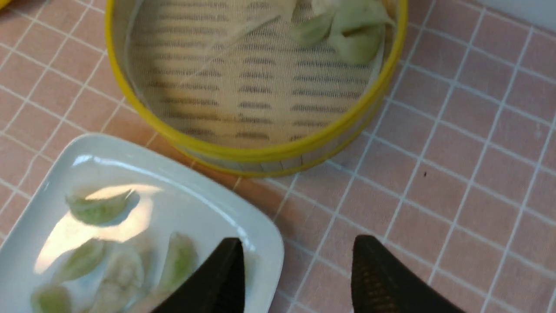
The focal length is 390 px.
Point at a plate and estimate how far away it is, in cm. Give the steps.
Position in the image: (180, 202)
Edges: (16, 223), (273, 223)
Size in pixels = 273 - 16 = 257 px
Actual size: about 23.6 cm
Distance from the camera = focal length * actual size / size in pixels = 390 * 23.6 / 257 = 35.8 cm
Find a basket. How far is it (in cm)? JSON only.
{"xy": [282, 159], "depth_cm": 31.5}
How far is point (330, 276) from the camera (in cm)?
33.8
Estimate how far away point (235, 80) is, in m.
0.367
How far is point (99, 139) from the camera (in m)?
0.368
